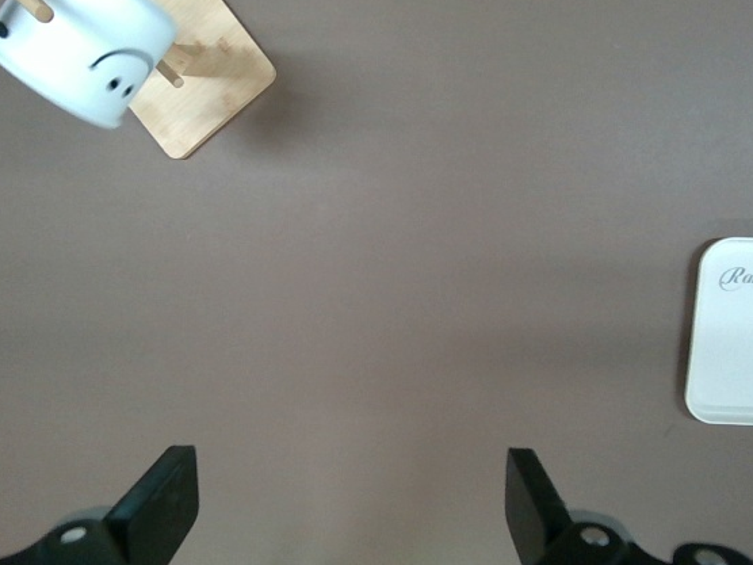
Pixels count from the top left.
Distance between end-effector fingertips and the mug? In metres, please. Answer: approximately 0.301 metres
